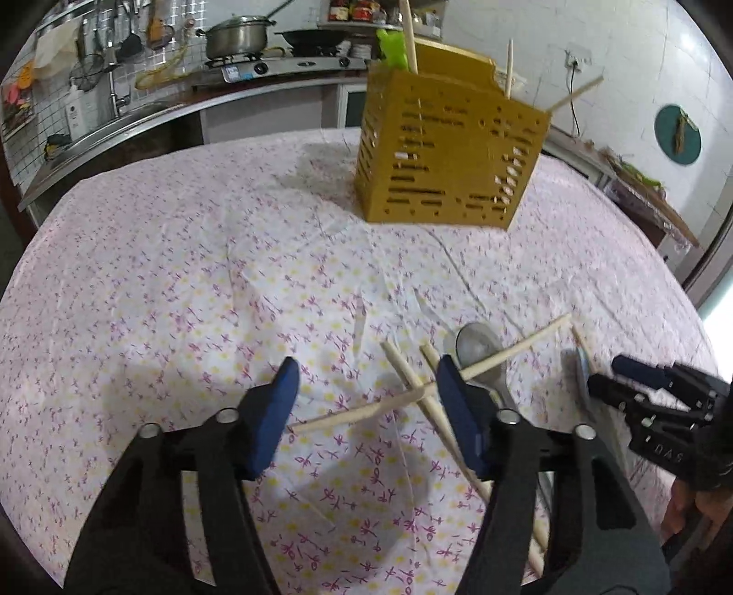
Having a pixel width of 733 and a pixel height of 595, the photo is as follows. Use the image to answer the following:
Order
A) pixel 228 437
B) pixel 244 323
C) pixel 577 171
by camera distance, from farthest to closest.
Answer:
pixel 577 171, pixel 244 323, pixel 228 437

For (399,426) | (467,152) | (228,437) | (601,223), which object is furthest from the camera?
(601,223)

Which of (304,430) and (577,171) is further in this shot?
(577,171)

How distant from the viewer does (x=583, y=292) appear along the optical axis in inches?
8.61

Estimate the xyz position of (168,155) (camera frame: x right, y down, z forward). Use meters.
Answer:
(-0.295, -0.204, 0.310)

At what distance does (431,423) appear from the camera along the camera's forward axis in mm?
134

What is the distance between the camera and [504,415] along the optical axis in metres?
0.07

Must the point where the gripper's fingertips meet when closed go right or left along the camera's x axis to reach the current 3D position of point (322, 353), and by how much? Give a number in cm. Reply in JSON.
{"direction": "left", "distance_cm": 2.4}

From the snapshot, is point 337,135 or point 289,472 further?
point 337,135

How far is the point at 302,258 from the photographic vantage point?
0.20 meters

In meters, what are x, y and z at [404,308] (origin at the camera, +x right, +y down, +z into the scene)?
(0.024, 0.010, 0.181)

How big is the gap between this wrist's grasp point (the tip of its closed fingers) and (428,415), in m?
0.04

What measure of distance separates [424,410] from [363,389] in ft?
0.11

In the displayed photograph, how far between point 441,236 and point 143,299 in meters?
0.24

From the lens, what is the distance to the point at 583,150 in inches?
32.44

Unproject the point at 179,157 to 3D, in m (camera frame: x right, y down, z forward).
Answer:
(-0.264, -0.190, 0.302)

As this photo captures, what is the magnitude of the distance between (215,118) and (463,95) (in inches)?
34.08

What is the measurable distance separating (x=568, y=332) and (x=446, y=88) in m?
0.21

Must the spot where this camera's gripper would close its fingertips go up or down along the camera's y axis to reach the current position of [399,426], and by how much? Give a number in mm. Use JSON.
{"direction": "down", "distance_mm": 33}

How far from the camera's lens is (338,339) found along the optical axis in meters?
0.16

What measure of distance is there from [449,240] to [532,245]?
101 millimetres

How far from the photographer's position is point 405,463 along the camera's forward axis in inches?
4.66

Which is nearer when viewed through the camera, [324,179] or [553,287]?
[553,287]

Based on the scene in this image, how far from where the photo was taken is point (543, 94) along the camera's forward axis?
3.493 ft

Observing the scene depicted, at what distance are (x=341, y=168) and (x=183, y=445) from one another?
0.970 ft

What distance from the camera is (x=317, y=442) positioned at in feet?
0.40

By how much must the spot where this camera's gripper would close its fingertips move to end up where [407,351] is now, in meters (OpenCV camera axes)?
(0.024, 0.000, 0.030)
